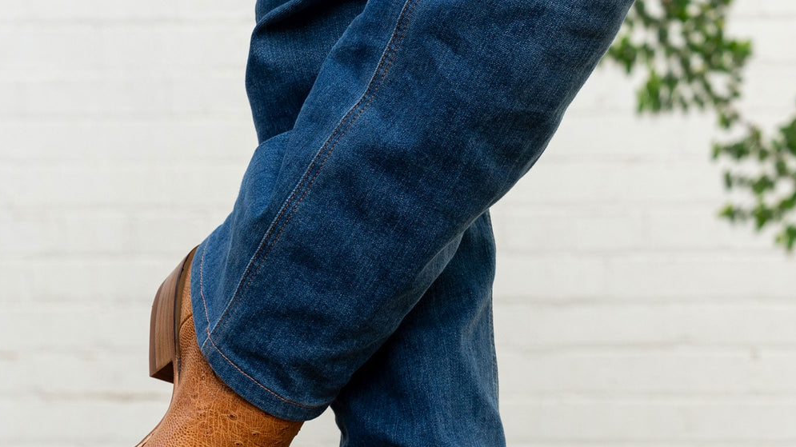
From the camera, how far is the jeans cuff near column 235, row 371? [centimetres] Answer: 100.5cm.
